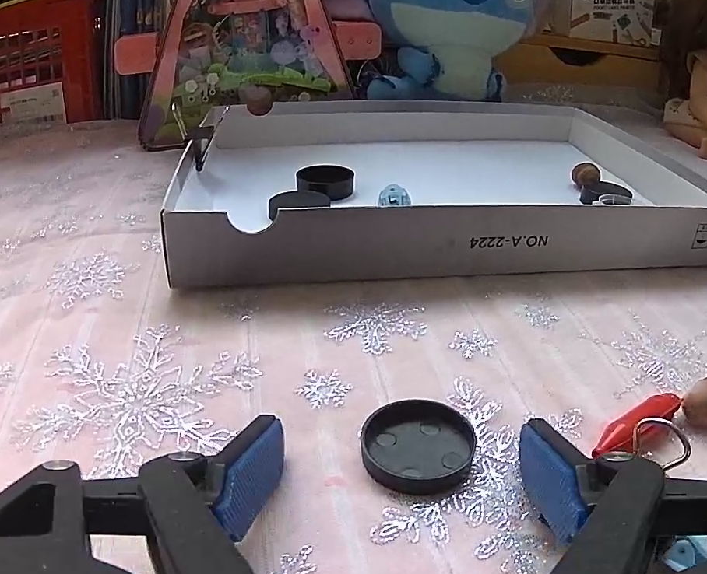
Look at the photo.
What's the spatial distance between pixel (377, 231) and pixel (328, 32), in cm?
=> 26.4 centimeters
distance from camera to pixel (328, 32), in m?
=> 0.431 meters
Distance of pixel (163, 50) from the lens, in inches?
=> 16.2 inches
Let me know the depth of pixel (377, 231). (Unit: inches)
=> 9.4 inches
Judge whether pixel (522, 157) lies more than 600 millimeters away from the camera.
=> no
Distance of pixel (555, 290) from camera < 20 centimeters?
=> no
